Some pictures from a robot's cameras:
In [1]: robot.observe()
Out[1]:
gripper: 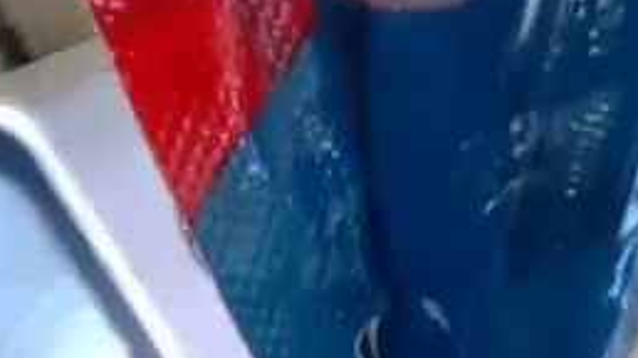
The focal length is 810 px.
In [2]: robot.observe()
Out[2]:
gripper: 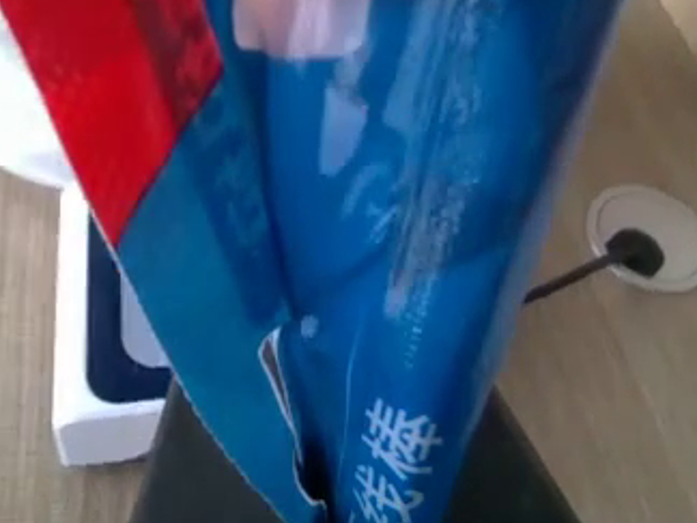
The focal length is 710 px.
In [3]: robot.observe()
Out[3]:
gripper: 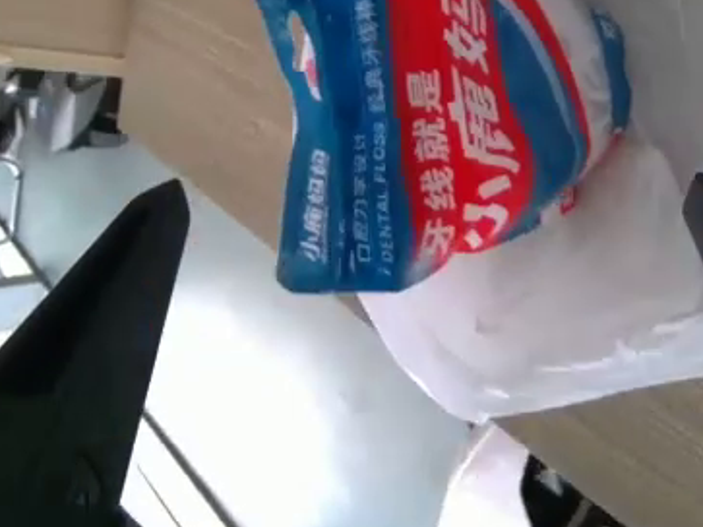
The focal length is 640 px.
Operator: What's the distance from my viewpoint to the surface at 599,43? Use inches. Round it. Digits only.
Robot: 10
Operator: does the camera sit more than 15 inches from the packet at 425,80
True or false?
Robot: false
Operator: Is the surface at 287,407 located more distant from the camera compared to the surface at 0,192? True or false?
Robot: false
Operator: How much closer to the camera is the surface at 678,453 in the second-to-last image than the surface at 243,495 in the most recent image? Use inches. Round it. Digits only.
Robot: 64
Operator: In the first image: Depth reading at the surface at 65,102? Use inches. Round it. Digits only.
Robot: 7
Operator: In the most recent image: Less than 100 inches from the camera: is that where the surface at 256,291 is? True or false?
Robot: true
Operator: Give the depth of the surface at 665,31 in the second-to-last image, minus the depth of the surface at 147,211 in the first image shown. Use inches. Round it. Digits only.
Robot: 10
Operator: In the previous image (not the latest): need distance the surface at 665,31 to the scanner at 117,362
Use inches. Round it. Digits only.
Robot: 15
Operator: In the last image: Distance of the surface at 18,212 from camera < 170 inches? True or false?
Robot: true
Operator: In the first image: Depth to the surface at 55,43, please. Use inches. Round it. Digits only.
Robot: 9
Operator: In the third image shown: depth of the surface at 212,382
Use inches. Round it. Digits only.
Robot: 79
